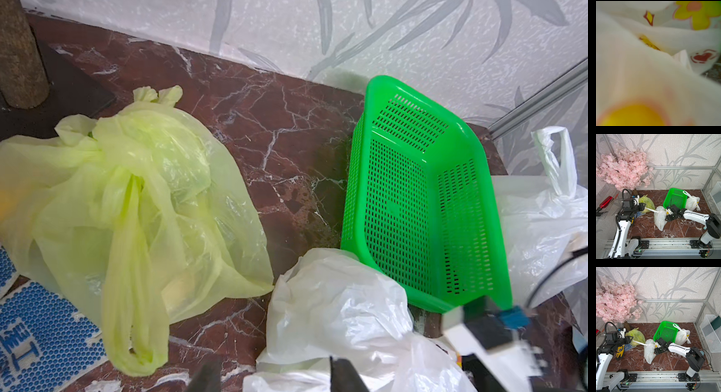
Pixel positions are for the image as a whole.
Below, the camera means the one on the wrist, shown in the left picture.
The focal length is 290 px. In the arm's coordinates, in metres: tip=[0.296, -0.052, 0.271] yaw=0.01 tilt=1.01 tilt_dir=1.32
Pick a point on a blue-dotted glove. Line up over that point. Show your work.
Blue-dotted glove: pixel (32, 347)
Where the gripper would land: (185, 376)
Offset right in the image: about -0.142 m
Offset up in the image: about 0.022 m
Image right, in the arm's axes = (cos(yaw), sin(yaw)) = (cos(0.01), sin(0.01)) = (1.000, 0.010)
Image up, in the arm's axes = (-sin(yaw), cos(yaw)) = (-0.010, 1.000)
Move = offset right * image right + offset up * image up = -0.142 * (1.000, 0.010) + 0.022 * (-0.010, 1.000) = (-0.142, 0.021) m
New position = tip + move = (0.296, -0.052) + (-0.142, 0.021) = (0.154, -0.031) m
Distance to move = sqrt((-0.142)^2 + 0.021^2) = 0.144 m
Already lined up (within 0.02 m)? 0.144 >= 0.02, so no
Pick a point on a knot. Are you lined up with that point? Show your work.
Knot: pixel (126, 157)
Where the gripper would land: (185, 376)
Offset right in the image: about -0.073 m
Offset up in the image: about 0.115 m
Image right, in the arm's axes = (cos(yaw), sin(yaw)) = (cos(0.01), sin(0.01)) = (1.000, 0.010)
Image up, in the arm's axes = (-sin(yaw), cos(yaw)) = (-0.010, 1.000)
Move = offset right * image right + offset up * image up = -0.073 * (1.000, 0.010) + 0.115 * (-0.010, 1.000) = (-0.074, 0.114) m
New position = tip + move = (0.296, -0.052) + (-0.074, 0.114) = (0.222, 0.062) m
Distance to move = sqrt((-0.074)^2 + 0.114^2) = 0.136 m
Lined up (within 0.02 m)? 0.136 >= 0.02, so no
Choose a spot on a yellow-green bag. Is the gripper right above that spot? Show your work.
Yellow-green bag: pixel (116, 205)
Where the gripper would land: (185, 376)
Offset right in the image: about -0.074 m
Offset up in the image: about 0.091 m
Image right, in the arm's axes = (cos(yaw), sin(yaw)) = (cos(0.01), sin(0.01)) = (1.000, 0.010)
Image up, in the arm's axes = (-sin(yaw), cos(yaw)) = (-0.010, 1.000)
Move = offset right * image right + offset up * image up = -0.074 * (1.000, 0.010) + 0.091 * (-0.010, 1.000) = (-0.075, 0.090) m
New position = tip + move = (0.296, -0.052) + (-0.075, 0.090) = (0.221, 0.038) m
Distance to move = sqrt((-0.075)^2 + 0.090^2) = 0.117 m
Lined up (within 0.02 m)? 0.117 >= 0.02, so no
